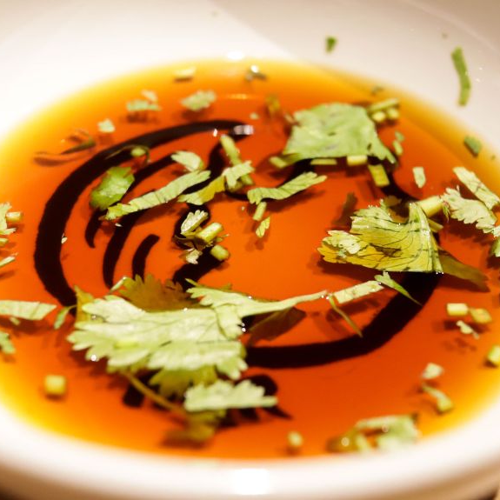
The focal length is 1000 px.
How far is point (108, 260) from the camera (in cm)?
11.2
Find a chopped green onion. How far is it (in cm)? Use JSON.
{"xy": [462, 76], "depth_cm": 13.2}
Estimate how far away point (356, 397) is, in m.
0.099
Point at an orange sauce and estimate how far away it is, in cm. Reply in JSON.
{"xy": [245, 265], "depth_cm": 11.3}
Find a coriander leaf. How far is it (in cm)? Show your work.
Location: (384, 242)
Opposite edges: (323, 240), (436, 243)
Size in pixels = √((436 - 323)² + (243 - 240)²) = 113 px
True size ≈ 1.2 cm
Distance = focal length × true size / size in pixels = 1000 × 1.2 / 113 = 10.6 cm
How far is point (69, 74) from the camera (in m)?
0.136
